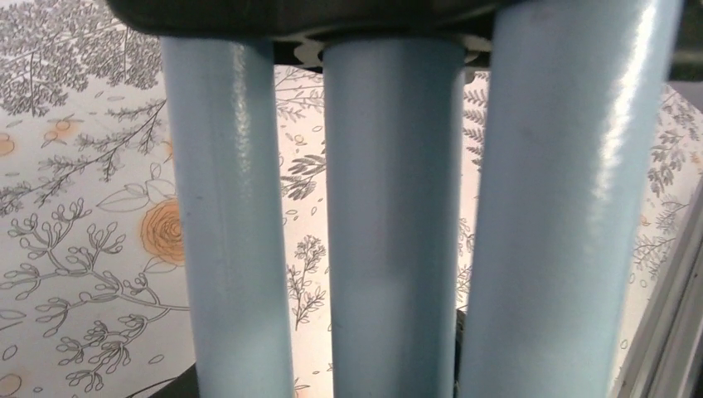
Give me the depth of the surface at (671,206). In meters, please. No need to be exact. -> 0.33 meters.
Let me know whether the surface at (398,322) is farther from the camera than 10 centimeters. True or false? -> False.
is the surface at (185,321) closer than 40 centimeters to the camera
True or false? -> True.
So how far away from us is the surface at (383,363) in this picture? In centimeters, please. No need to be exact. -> 6 centimeters.
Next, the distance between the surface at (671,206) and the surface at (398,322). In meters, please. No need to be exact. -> 0.39 meters.
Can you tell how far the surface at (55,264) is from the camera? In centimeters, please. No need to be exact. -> 18 centimeters.
